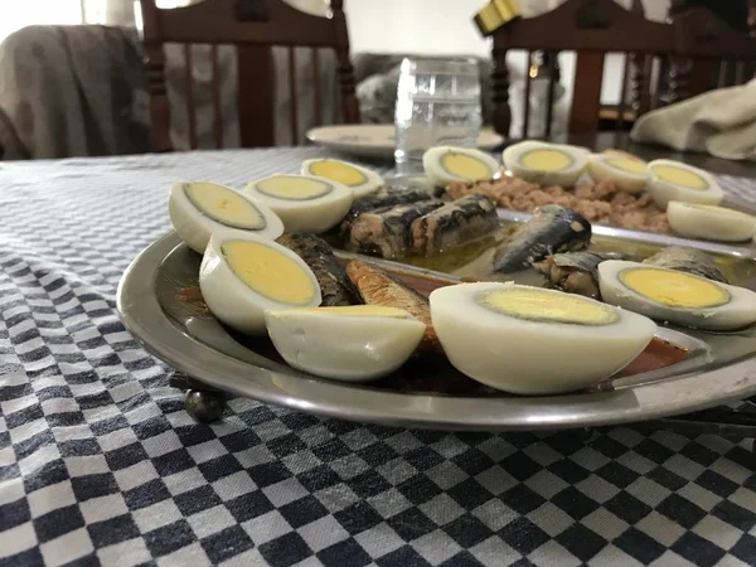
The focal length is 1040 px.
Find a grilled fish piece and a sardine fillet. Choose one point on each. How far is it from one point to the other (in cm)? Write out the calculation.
Grilled fish piece: at (543, 238), depth ≈ 46.3 cm
Sardine fillet: at (388, 229), depth ≈ 46.5 cm
Offset across the image ≈ 6.9 cm
Depth offset = 46.5 − 46.3 = 0.2 cm
Distance = √(offset across the image² + depth offset²) = √(6.9² + 0.2²) = 6.9 cm
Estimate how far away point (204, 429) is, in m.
0.35
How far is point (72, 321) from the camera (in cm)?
42.4
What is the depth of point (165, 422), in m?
0.35
